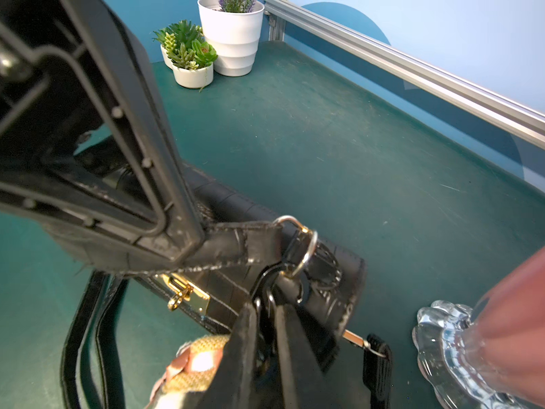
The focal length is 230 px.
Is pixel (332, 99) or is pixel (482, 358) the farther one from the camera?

pixel (332, 99)

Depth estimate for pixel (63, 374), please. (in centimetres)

17.5 centimeters

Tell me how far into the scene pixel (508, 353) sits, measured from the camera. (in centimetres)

15.9 centimeters

